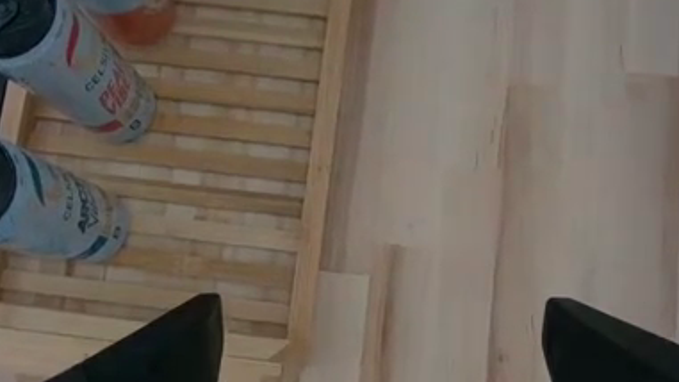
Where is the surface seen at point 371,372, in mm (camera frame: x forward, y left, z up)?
(416, -23, -133)

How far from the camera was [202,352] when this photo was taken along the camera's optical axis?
89mm

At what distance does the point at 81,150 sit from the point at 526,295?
1.174 ft

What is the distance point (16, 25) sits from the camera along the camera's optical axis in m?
0.311

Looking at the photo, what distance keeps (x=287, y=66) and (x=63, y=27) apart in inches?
7.12

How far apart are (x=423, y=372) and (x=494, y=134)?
0.621 ft

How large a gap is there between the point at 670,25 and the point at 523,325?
0.271 meters

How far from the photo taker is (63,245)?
359 mm

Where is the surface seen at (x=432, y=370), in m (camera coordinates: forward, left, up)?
(0.415, -0.068, -0.132)

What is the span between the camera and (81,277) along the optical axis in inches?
16.96

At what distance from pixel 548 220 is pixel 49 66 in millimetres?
352

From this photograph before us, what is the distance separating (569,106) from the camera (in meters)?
0.456

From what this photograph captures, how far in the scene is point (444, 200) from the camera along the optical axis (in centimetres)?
44.1

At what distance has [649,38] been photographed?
0.466 metres

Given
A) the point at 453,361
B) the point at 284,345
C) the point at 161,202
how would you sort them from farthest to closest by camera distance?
the point at 161,202, the point at 453,361, the point at 284,345

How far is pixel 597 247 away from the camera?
433 mm

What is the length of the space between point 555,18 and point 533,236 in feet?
0.585

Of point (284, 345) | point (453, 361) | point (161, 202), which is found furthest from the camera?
point (161, 202)

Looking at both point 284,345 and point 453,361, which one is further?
point 453,361

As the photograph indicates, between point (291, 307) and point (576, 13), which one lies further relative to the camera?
point (576, 13)

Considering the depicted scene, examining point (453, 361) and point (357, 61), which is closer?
point (453, 361)

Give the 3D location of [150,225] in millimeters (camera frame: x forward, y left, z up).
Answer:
(439, 143, -27)

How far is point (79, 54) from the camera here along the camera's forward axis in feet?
1.112
